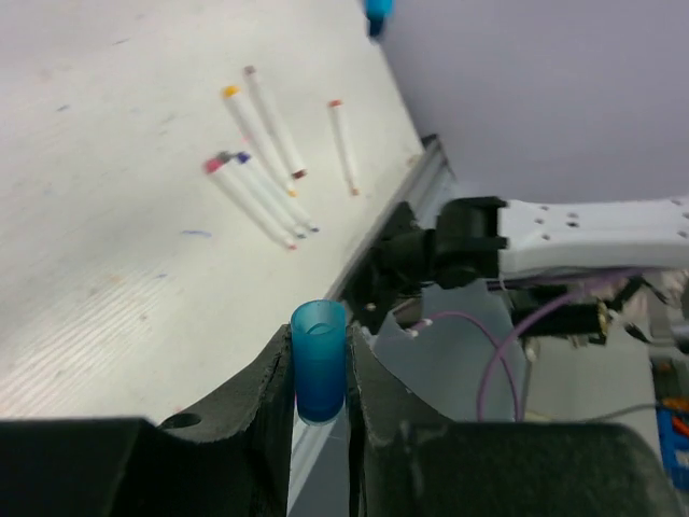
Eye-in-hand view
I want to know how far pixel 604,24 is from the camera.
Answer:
I'd say 534 mm.
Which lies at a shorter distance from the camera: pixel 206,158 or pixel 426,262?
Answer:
Pixel 206,158 is nearer the lens.
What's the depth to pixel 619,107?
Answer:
Roughly 581 mm from the viewpoint.
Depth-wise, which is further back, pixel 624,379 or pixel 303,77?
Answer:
The more distant is pixel 624,379.
